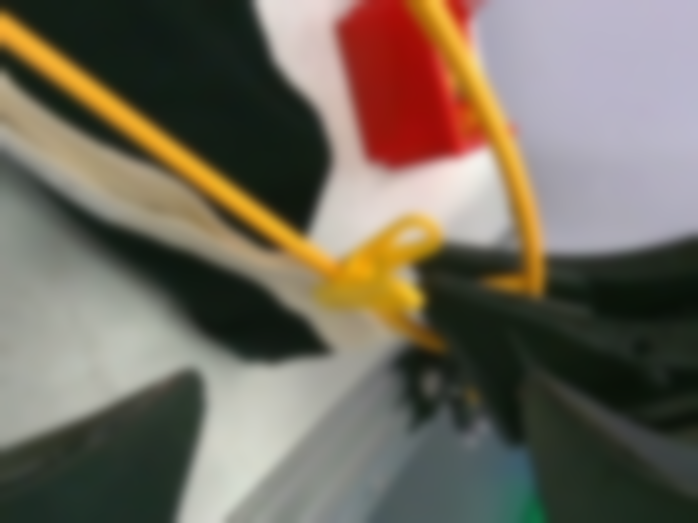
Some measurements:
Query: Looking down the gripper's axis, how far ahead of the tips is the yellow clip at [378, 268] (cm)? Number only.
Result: 5.7
